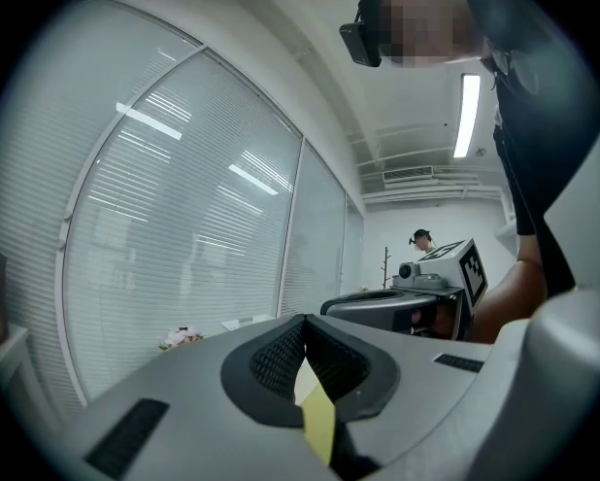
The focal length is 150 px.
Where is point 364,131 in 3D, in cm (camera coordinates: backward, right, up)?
(-179.1, 95.1, 163.3)

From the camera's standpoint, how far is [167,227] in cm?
46.5

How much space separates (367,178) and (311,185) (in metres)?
2.015

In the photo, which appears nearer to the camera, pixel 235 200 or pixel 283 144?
pixel 235 200

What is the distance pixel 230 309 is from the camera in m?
0.684

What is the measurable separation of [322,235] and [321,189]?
1.510 ft

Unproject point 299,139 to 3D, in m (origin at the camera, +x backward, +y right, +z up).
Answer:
(-1.146, -0.008, 0.890)

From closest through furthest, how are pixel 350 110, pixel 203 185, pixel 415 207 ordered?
pixel 203 185, pixel 350 110, pixel 415 207

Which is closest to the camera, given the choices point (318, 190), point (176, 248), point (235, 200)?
point (176, 248)

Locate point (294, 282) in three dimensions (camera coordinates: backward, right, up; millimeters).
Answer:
(-1064, -41, -311)

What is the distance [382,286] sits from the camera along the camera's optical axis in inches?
94.14

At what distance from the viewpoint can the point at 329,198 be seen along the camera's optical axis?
1.549 meters

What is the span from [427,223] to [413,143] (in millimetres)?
1456

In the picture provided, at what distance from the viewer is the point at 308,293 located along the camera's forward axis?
1.196 m

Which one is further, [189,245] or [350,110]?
[350,110]

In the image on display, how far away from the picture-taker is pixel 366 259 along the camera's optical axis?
264.7cm

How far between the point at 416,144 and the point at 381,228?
1.660 metres

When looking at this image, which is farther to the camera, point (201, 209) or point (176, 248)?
point (201, 209)

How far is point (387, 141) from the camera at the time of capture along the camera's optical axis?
1.925m

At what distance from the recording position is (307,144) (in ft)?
3.996

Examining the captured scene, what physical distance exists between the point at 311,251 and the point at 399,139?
2360mm

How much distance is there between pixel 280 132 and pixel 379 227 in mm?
2492

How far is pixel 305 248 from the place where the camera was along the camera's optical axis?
1174 millimetres
